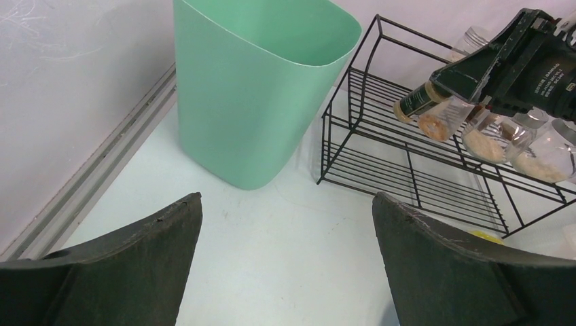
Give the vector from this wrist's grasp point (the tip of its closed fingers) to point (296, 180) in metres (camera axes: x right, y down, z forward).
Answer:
(0.013, 0.013, 0.385)

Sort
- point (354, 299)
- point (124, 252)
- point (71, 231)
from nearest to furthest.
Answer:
point (124, 252)
point (71, 231)
point (354, 299)

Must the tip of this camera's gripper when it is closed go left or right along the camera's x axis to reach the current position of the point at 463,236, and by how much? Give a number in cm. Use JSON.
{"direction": "right", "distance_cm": 5.5}

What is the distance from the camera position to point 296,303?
399 millimetres

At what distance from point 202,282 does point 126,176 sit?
19.8 cm

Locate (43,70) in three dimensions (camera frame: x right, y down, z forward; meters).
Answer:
(-0.289, -0.109, 0.338)

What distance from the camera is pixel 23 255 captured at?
37.2cm

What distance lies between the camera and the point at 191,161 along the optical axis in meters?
0.490

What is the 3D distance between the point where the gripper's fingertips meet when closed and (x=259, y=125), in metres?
0.227

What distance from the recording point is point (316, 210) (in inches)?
19.95

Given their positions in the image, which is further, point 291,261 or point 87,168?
point 87,168

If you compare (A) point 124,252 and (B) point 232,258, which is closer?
(A) point 124,252

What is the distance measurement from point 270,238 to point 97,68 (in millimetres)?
363

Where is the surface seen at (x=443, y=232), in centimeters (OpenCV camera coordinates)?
(4.9, 2.2, 9.2)

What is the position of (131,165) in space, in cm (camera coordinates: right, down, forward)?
(-24.7, 0.3, 45.1)

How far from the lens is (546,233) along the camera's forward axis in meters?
0.658

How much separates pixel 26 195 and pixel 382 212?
46.2 cm

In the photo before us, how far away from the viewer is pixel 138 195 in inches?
16.74

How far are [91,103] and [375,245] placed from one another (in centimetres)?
51.0

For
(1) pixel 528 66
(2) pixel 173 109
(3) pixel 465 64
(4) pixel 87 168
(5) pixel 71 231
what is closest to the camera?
(1) pixel 528 66

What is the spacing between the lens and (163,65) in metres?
0.630

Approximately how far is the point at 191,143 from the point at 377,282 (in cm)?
36.3

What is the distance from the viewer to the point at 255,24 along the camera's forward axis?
0.487m

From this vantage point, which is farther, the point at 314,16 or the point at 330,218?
the point at 330,218

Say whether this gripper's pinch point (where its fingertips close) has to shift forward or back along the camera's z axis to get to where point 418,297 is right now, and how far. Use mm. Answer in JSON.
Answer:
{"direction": "back", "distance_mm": 52}

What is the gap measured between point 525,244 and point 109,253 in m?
0.783

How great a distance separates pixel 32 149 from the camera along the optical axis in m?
0.363
